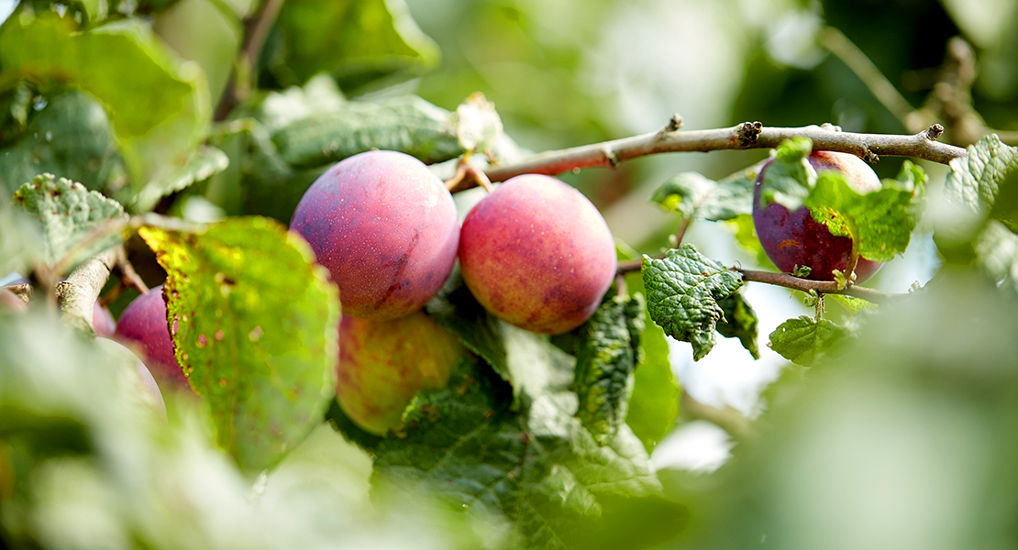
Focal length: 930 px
Q: Guess how far the plum near (380, 232) is from the lens. Answer in cm. No need to be exact. Answer in JSON.
A: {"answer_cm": 25}
Q: Guess how far the spot at (225, 238) is from the lens. Answer in cm. No need to be exact. Answer in JSON.
A: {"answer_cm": 21}
Q: Guess how far the green leaf near (251, 332) is from the lens. Answer in cm. No need to be exact. Answer in JSON.
A: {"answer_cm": 21}
Q: Guess how far the spot at (276, 154) is from the lens. Answer in cm. No need to be exact. Answer in JSON.
A: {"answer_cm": 32}
